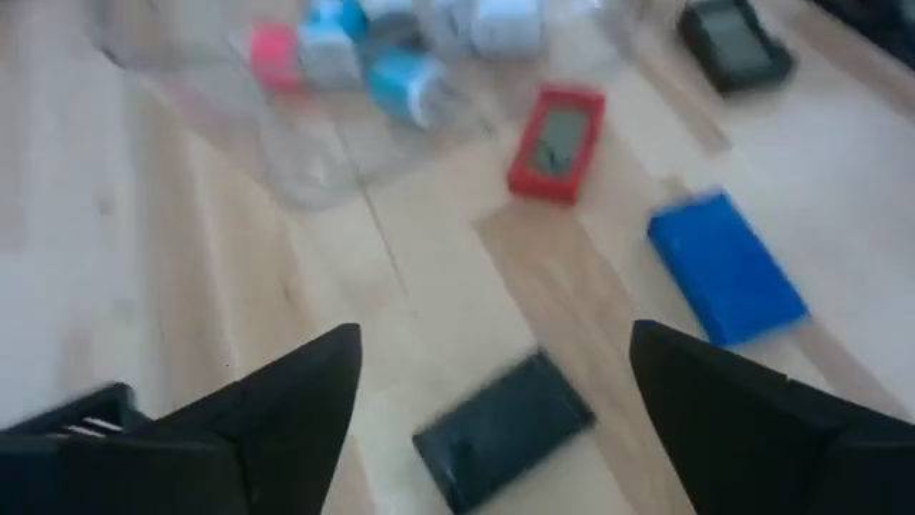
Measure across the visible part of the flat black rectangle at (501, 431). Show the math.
Real size ≈ 6.4 cm
Edges: (434, 479), (569, 384)
Size in pixels = √((569 - 434)² + (479 - 384)²) = 165 px
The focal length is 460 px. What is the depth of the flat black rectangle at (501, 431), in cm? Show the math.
Depth = focal length · real size / size in pixels = 460 · 6.4 / 165 = 17.8 cm
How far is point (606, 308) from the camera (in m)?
0.213
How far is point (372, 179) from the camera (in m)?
0.276
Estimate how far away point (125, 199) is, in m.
0.304
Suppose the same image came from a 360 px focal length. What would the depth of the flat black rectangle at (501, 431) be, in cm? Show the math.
Depth = focal length · real size / size in pixels = 360 · 6.4 / 165 = 14.0 cm
